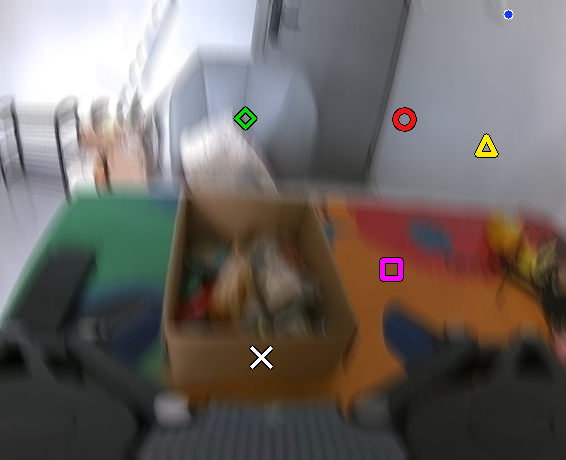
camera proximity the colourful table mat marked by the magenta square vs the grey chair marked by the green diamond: the colourful table mat
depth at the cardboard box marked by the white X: 25.9 cm
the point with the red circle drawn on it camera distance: 179.2 cm
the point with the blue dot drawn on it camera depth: 88.8 cm
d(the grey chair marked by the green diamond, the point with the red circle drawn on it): 110.5 cm
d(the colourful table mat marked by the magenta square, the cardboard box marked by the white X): 29.4 cm
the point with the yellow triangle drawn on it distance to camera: 112.9 cm
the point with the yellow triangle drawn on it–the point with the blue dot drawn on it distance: 54.8 cm
